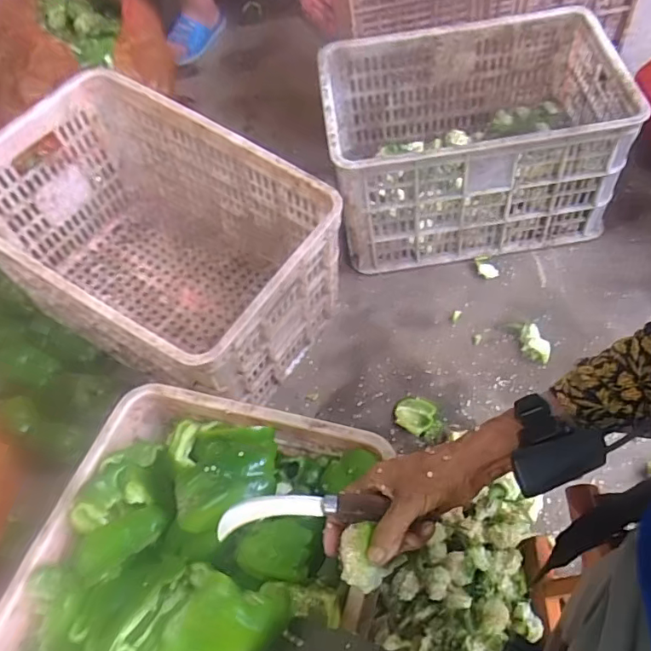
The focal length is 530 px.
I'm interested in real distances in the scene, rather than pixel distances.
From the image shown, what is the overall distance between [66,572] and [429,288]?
828 millimetres

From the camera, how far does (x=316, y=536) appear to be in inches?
21.25

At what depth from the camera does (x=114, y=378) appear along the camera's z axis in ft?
3.534

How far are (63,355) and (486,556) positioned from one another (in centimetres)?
89.0

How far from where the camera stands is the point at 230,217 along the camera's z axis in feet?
3.907

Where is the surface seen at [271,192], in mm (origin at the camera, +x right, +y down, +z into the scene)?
(-94, -240, 1019)

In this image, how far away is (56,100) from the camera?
1050mm

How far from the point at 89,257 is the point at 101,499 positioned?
756 millimetres

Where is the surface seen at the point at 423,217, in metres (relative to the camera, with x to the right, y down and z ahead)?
(0.206, -0.219, 1.107)

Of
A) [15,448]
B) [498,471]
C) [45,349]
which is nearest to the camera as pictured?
[498,471]

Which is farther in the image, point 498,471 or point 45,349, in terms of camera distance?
point 45,349

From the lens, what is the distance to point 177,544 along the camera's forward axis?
0.587 meters

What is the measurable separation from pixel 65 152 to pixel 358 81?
60.8 cm

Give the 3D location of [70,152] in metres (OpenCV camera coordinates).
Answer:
(-0.486, -0.327, 1.126)

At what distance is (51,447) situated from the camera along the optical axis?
96.4cm

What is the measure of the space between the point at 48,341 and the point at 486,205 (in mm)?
920

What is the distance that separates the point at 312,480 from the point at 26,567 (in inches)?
12.71

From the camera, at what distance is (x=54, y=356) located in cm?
112.4

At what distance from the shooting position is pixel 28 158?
1499 mm

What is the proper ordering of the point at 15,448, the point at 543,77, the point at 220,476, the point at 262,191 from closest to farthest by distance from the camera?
the point at 220,476 → the point at 15,448 → the point at 262,191 → the point at 543,77

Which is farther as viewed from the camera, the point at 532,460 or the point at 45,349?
the point at 45,349

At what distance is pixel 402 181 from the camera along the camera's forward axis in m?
1.011
